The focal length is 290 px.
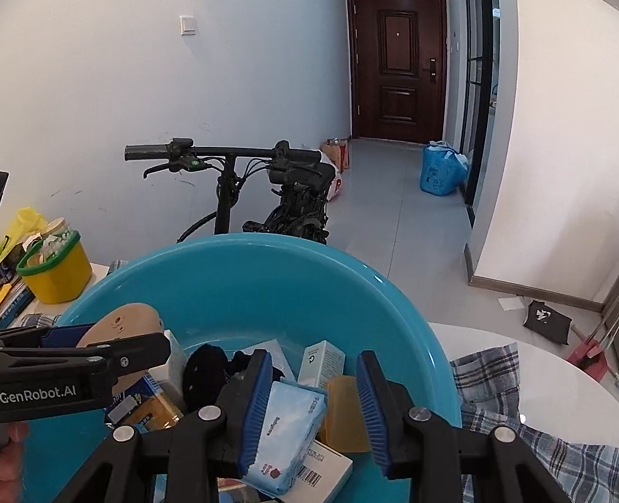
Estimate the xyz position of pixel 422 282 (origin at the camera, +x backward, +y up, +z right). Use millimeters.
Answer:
(-1458, -155, 595)

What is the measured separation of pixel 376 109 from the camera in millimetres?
3461

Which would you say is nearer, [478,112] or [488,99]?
[488,99]

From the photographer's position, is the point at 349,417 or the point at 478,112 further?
the point at 478,112

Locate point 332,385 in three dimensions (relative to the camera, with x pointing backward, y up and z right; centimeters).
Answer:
(-20.1, -9.9, 1.7)

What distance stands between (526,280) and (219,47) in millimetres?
1911

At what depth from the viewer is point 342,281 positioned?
0.794ft

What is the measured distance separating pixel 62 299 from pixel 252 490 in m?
0.435

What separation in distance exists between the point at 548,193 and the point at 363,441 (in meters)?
1.366

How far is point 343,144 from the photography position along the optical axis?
8.588 feet

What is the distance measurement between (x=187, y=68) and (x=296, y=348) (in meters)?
1.178

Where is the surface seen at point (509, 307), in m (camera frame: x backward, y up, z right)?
(-1.244, -0.260, 1.038)

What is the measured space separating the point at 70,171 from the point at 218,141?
749mm

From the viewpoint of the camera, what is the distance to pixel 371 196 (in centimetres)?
229.7

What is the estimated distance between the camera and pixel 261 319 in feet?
0.958

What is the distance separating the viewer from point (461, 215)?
1.997 m

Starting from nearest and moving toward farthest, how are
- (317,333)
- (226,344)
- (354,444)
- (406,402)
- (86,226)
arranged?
(406,402)
(354,444)
(317,333)
(226,344)
(86,226)

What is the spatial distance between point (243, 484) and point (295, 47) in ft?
7.588

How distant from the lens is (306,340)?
0.271m

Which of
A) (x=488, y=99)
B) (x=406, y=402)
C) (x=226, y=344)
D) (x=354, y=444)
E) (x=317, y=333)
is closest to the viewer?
(x=406, y=402)

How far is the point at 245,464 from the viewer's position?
6.1 centimetres

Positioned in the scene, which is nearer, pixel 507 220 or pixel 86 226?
pixel 86 226

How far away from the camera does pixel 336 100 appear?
2898mm
